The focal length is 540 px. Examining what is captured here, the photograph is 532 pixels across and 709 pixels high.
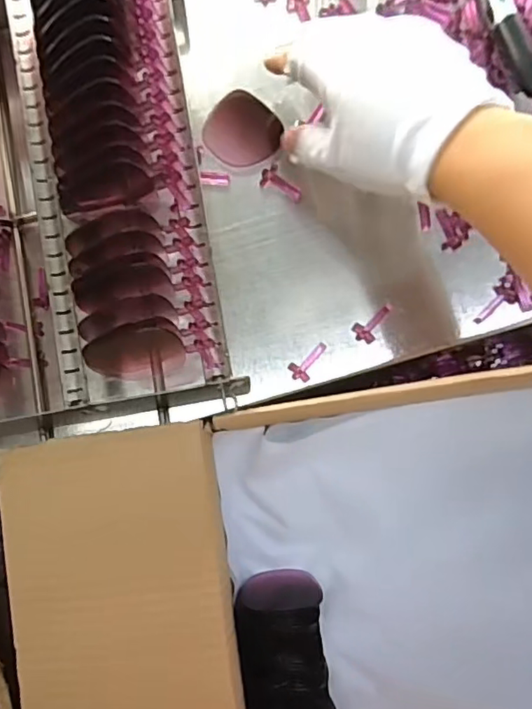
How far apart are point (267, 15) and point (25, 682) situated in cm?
49.0

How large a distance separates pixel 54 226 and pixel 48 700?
0.297 metres

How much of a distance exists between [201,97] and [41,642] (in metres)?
0.394

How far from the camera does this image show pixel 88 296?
302mm

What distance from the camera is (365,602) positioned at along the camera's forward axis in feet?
1.248

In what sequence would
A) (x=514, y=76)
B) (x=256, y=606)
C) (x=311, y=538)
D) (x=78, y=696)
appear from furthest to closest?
(x=514, y=76) > (x=311, y=538) > (x=256, y=606) > (x=78, y=696)

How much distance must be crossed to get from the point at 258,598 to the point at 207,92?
362mm

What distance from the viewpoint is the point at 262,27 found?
17.65 inches

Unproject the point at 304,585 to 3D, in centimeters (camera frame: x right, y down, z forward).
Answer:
(2.5, 15.8, 35.3)

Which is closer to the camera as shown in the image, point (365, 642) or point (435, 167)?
point (435, 167)

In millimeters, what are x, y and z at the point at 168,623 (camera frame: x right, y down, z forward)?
(-60, 167, 306)

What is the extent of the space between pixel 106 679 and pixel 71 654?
27 mm

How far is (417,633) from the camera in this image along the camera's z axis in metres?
0.377

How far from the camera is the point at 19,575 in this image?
0.302m

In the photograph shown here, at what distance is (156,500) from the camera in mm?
317

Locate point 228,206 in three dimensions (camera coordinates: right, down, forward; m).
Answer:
(-0.031, -0.101, 0.418)

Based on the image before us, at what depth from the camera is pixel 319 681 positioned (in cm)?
34.0

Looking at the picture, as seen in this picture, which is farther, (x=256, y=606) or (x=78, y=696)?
(x=256, y=606)

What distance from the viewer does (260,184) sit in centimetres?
41.7

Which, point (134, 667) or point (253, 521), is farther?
point (253, 521)

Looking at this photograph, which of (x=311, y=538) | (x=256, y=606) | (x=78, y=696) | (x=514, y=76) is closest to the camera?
(x=78, y=696)

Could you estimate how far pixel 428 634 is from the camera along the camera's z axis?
1.234 feet

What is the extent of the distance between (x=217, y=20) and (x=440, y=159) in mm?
230
